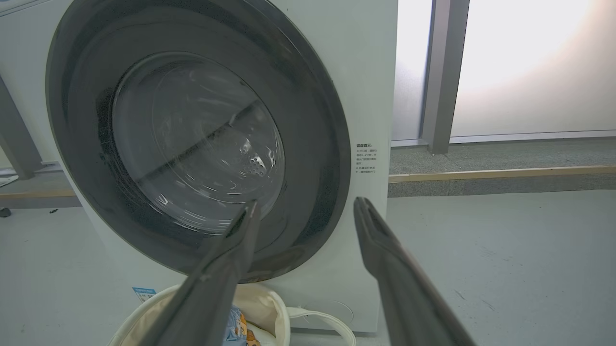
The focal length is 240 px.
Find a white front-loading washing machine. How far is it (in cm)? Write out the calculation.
Position in the image: (219, 96)
Endpoints: (62, 165), (388, 165)
Apparent size = 388 − 62 = 326 px
True size ≈ 55.2 cm
Depth = focal length × true size / apparent size = 240 × 55.2 / 326 = 40.6 cm
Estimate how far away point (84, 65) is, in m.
0.321
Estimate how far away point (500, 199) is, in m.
1.021
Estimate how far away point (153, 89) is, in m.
0.378
